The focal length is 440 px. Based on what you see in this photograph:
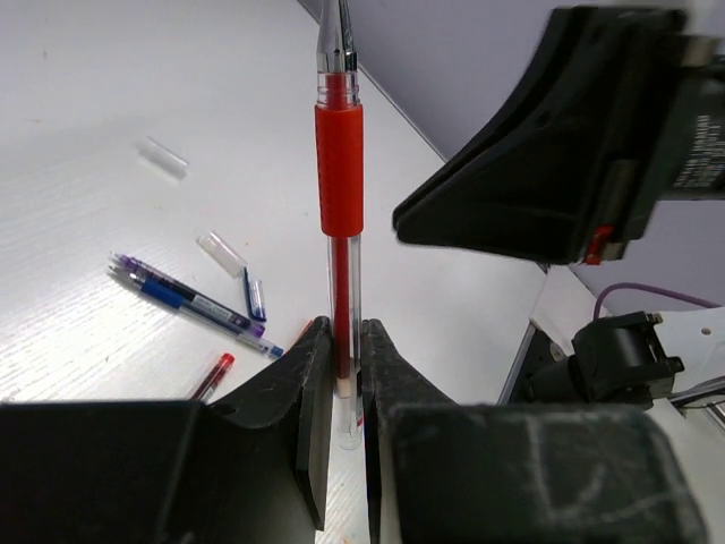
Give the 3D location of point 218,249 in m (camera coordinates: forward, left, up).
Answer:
(0.366, 0.122, 0.023)

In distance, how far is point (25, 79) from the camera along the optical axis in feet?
1.129

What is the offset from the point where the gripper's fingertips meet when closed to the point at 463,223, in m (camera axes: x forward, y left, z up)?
(0.054, -0.051, 0.041)

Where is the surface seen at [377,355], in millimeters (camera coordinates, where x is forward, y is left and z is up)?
(106, -3, -18)

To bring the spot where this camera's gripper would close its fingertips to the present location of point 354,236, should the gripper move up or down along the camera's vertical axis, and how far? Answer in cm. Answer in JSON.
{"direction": "up", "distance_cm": 2.6}

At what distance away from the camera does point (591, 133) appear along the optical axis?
17.0 centimetres

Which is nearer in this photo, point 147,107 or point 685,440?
point 147,107

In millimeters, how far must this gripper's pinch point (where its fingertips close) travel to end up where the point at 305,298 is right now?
248

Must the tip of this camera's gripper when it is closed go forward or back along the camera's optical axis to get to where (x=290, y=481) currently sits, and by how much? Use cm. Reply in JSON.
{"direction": "back", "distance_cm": 8.0}

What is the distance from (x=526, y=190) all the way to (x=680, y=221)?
1.848ft

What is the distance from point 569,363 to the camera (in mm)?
460

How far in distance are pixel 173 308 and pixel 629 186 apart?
0.950 feet

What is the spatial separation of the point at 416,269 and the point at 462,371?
123mm

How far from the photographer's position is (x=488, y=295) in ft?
1.844

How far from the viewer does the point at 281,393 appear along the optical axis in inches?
3.28

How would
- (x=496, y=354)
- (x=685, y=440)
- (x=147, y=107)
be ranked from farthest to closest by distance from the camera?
1. (x=685, y=440)
2. (x=496, y=354)
3. (x=147, y=107)

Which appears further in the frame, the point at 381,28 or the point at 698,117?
the point at 381,28

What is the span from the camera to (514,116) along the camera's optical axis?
0.195m

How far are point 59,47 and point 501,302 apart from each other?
531mm

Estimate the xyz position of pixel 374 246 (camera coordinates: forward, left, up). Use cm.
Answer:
(48.2, -0.9, 3.4)

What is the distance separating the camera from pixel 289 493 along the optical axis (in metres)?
0.069

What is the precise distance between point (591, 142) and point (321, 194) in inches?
4.97

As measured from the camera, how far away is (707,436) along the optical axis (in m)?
0.715

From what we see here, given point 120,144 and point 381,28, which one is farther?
point 381,28

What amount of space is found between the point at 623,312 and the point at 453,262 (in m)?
0.352

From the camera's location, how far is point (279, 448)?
61mm

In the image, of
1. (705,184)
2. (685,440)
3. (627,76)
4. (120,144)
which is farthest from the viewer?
(685,440)
